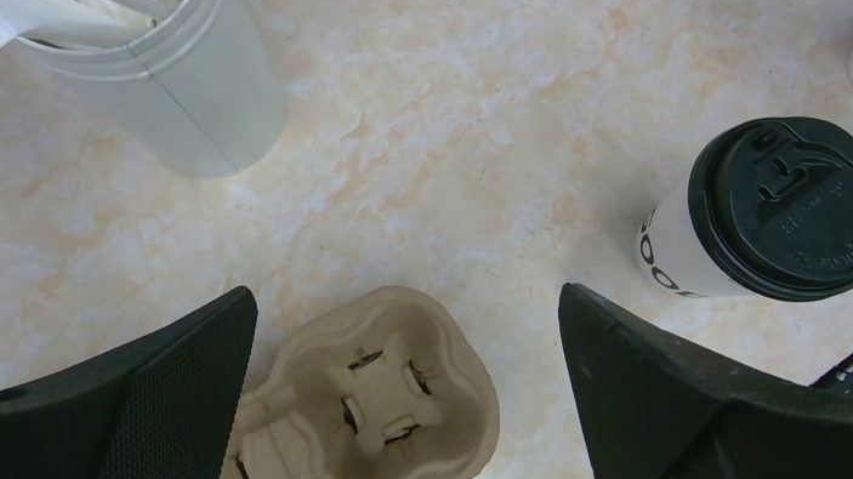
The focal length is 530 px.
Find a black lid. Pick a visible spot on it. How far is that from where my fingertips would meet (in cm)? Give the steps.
Where the fingertips would meet: at (406, 297), depth ≈ 14.9 cm
Black lid: at (789, 192), depth ≈ 23.8 cm
Forward = object depth − fingertip depth = 23.8 − 14.9 = 8.9 cm
Right of the fingertips ≈ 17.6 cm
Down from the fingertips ≈ -3.6 cm
Total distance = √(forward² + right² + down²) = √(8.9² + 17.6² + (-3.6)²) = 20.0 cm
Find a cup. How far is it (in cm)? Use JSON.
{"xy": [188, 86], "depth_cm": 26.3}
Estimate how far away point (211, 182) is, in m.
0.366
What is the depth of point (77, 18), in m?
0.192
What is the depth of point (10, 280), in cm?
34.9
